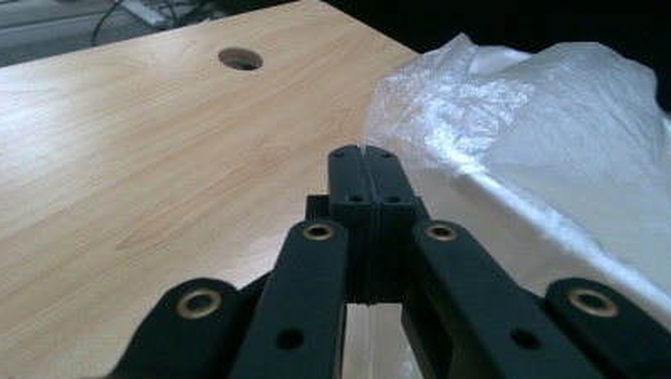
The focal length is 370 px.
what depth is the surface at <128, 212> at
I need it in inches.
9 inches
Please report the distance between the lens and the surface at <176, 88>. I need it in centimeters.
34 centimeters
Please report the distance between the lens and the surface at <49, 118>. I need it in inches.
11 inches
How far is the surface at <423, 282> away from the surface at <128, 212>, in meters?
0.23 meters
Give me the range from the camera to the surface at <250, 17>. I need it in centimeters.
48 centimeters
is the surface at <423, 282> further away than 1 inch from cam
Yep
